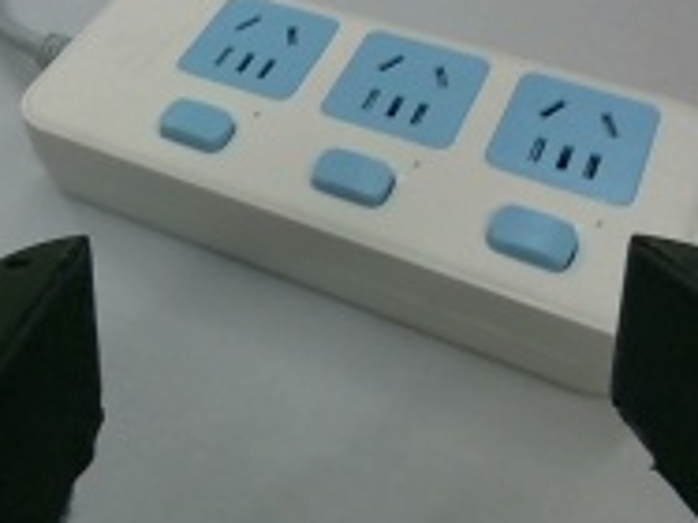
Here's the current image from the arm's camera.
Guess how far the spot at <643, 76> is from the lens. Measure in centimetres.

roughly 25.1 cm

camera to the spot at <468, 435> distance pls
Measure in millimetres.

roughly 186 mm

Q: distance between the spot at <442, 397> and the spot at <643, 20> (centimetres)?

roughly 15.2 cm

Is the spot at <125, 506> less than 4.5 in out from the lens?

no

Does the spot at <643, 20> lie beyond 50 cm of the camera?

no

